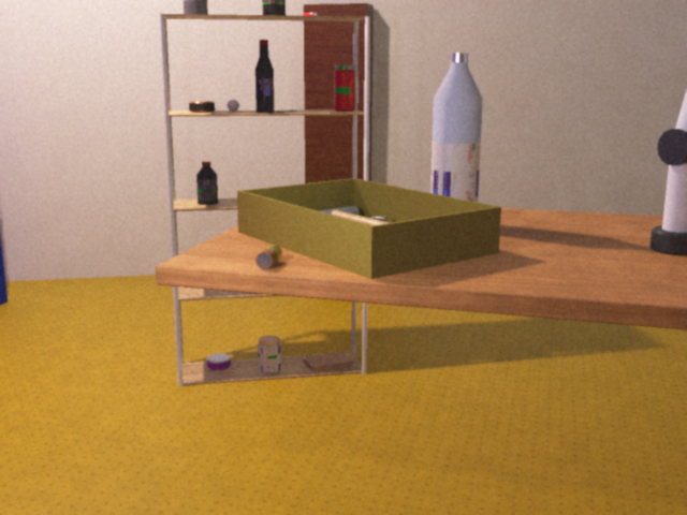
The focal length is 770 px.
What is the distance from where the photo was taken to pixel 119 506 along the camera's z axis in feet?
6.309

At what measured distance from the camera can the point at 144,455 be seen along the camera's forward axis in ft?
7.135

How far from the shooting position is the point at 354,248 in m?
1.104

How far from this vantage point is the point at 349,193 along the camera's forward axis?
59.17 inches

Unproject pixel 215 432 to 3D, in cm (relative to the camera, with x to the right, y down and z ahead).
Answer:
(-38.2, 52.3, 230.8)

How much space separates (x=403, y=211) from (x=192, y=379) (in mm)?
1518

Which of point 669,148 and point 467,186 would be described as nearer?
point 669,148

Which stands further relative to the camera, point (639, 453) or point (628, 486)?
point (639, 453)

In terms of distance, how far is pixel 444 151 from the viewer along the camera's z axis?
4.552ft

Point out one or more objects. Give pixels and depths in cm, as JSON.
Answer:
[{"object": "bottle", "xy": [456, 133], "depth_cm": 137.2}, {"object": "battery", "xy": [268, 256], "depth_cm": 112.8}]

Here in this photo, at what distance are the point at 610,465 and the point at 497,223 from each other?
3.969 ft

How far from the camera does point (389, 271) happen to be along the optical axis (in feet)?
3.613

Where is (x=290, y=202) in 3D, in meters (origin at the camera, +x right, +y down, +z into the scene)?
(-0.098, -0.102, 1.425)

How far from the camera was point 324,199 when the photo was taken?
147.0 centimetres

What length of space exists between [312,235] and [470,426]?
1360mm

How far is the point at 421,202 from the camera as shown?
1.355 m

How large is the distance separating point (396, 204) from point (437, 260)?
0.278 metres
